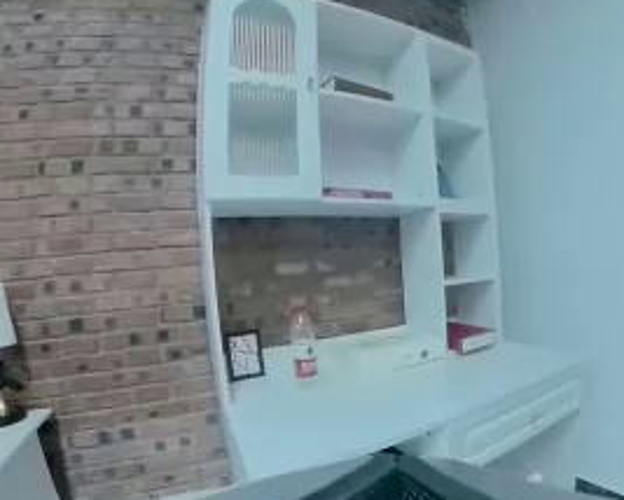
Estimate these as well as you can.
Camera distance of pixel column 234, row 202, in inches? 35.9 in.
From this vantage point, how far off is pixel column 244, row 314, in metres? About 1.183 m from the camera.
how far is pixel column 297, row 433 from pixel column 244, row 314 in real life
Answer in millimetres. That's roughly 575 mm.
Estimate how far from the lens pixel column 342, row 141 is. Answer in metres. Pixel column 342, row 141 sits about 1.286 m away.
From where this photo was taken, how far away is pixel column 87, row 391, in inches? Around 39.2 in.
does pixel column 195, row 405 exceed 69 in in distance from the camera No.
